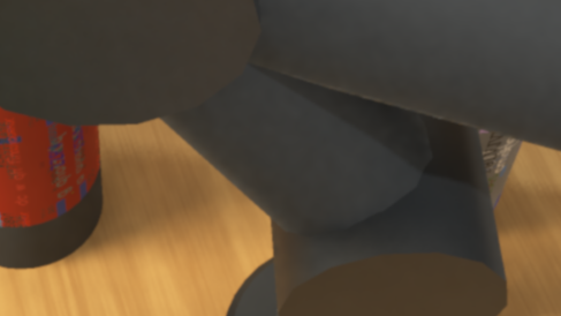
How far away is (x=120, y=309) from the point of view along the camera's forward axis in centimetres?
61.9

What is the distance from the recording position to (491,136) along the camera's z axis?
57.8 cm

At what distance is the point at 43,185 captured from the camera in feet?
1.873

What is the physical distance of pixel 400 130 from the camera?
1.404 feet

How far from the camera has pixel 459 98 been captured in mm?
381

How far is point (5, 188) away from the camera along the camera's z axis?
1.855 ft
